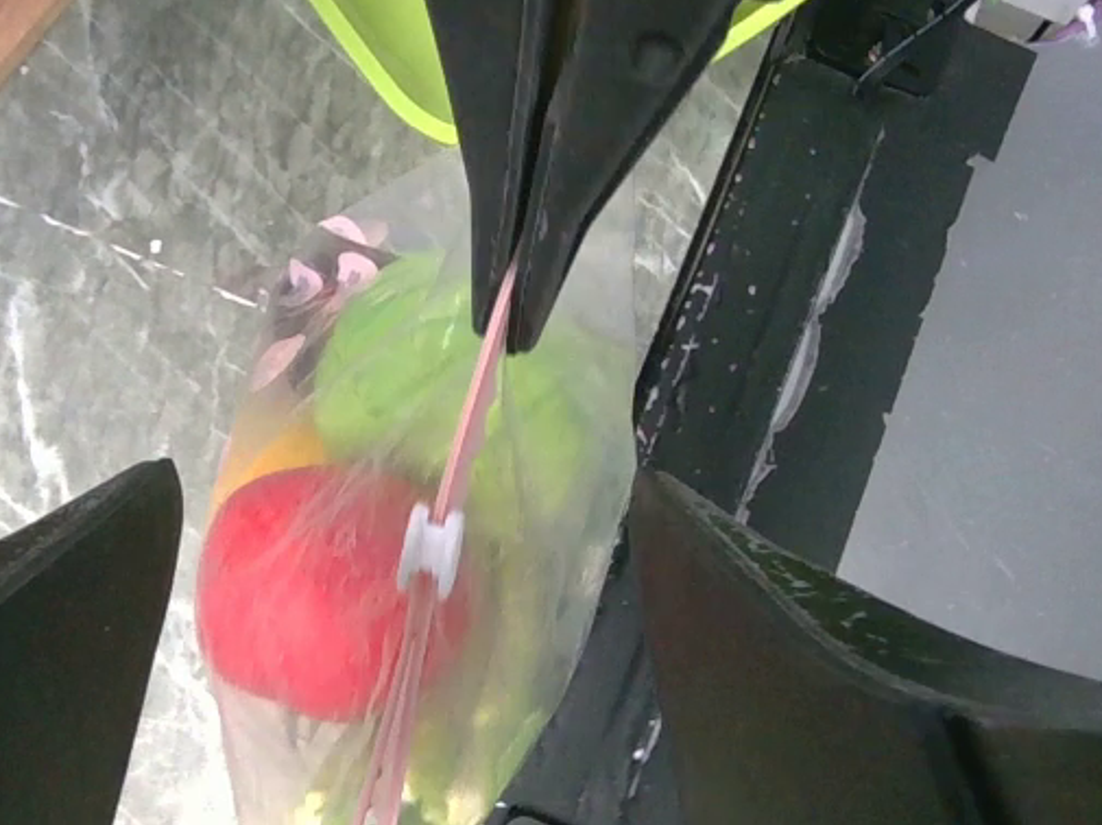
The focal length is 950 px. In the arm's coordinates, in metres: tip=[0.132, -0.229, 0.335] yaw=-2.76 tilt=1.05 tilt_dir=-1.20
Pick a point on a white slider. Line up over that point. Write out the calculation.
White slider: at (430, 546)
Where the gripper would land: (423, 515)
Offset right in the image ≈ 0.004 m
Offset up in the image ≈ -0.010 m
Image right, in the arm's axes = (cos(yaw), sin(yaw)) = (cos(-2.76), sin(-2.76)) = (-0.928, -0.372)
Image up, in the arm's axes = (-sin(yaw), cos(yaw)) = (0.372, -0.928)
Move = offset right × image right + offset up × image up = 0.004 × (-0.928, -0.372) + (-0.010) × (0.372, -0.928) = (-0.007, 0.008) m
Target = tip + move = (0.132, -0.229) + (-0.007, 0.008) = (0.125, -0.221) m
Distance to move = √((-0.007)² + 0.008²) = 0.011 m
Already lined up (within 0.02 m)? 0.011 < 0.02, so yes
